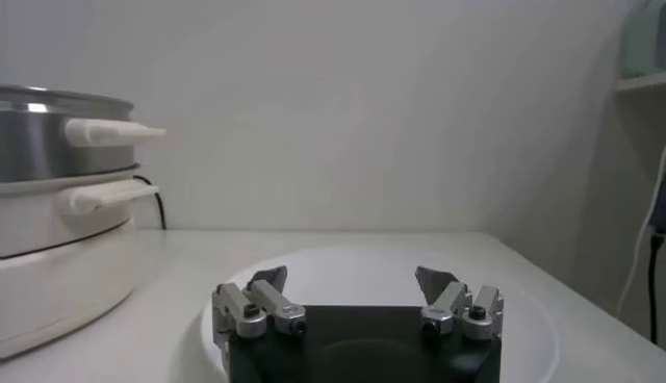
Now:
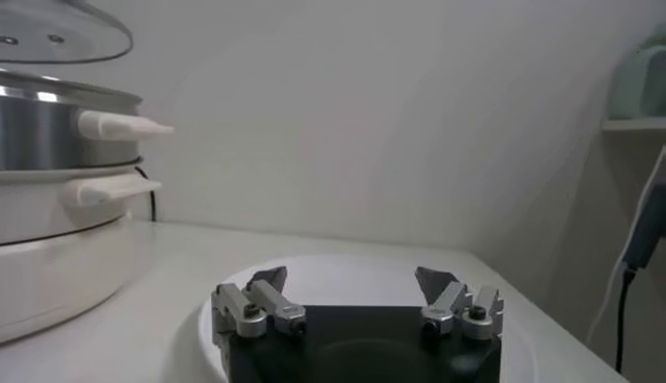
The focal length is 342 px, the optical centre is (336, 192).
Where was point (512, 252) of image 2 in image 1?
[529, 228]
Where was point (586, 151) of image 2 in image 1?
[599, 115]
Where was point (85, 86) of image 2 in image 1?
[69, 94]
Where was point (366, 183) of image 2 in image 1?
[371, 171]
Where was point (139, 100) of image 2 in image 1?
[131, 105]
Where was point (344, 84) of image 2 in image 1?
[339, 72]
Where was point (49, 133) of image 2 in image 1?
[37, 144]
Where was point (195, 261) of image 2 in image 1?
[204, 263]
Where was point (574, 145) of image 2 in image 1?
[586, 110]
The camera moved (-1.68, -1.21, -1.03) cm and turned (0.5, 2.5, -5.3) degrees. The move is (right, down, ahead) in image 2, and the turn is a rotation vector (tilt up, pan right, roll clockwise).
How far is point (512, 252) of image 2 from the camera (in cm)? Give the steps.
Same point in image 1: (529, 228)
Lens distortion: small
Without the rotation = (529, 228) rotated by (-0.5, -2.5, 5.3) degrees = (506, 247)
Shift in x = 506 - 512 = -6 px, too small to triangulate
Depth by eye ≈ 72.4 cm
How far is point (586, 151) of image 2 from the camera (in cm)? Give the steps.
Same point in image 1: (599, 115)
Lens distortion: small
Without the rotation = (599, 115) rotated by (-0.5, -2.5, 5.3) degrees = (581, 144)
Shift in y = 144 - 151 = -7 px, too small to triangulate
Depth by eye ≈ 68.5 cm
